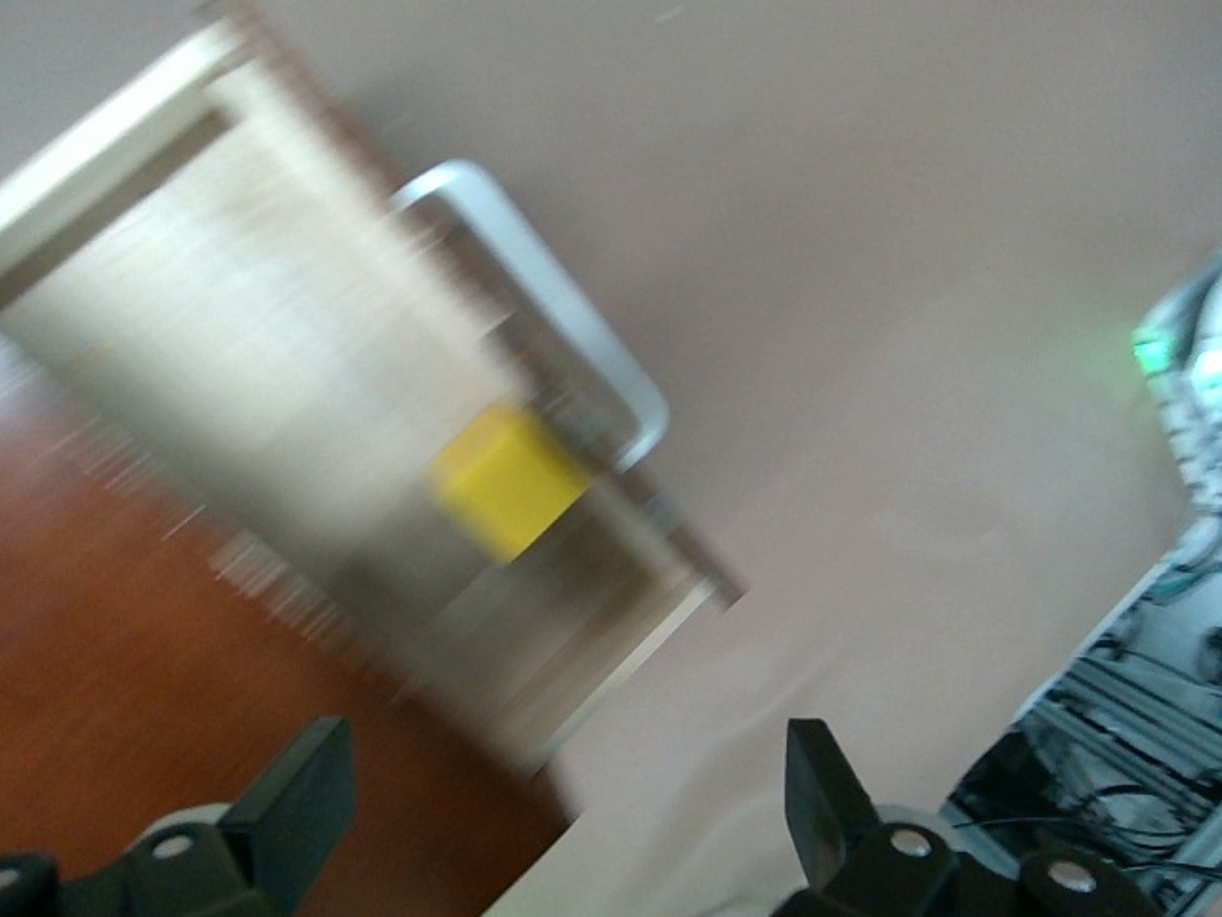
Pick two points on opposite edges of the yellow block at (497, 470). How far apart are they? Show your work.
Actual size ≈ 6.6 cm
Opposite edges: (460, 433), (550, 524)
Size in the image = √((550 − 460)² + (524 − 433)²) = 128 px
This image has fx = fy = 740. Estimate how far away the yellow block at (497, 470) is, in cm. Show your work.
Distance = focal length × actual size ÷ size in the image = 740 × 6.6 ÷ 128 = 38.2 cm
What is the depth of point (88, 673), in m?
0.257
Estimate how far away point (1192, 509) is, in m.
0.787
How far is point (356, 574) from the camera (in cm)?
39.7
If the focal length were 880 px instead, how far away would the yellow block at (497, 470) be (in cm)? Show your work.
Distance = focal length × actual size ÷ size in the image = 880 × 6.6 ÷ 128 = 45.4 cm
